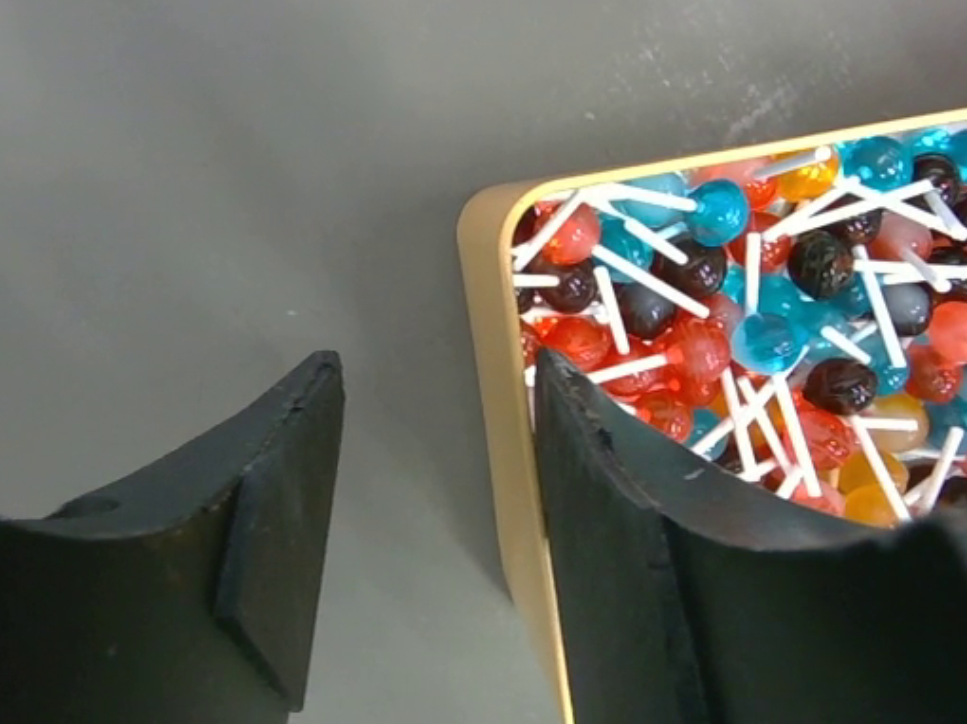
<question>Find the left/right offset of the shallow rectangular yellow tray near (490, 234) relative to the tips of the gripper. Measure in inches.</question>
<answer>It's 0.4 inches to the right.</answer>
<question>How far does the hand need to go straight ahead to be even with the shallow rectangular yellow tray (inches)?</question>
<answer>0.5 inches more.</answer>
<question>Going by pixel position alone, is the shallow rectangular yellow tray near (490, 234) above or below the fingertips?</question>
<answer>In the frame, the shallow rectangular yellow tray near (490, 234) is above the fingertips.</answer>
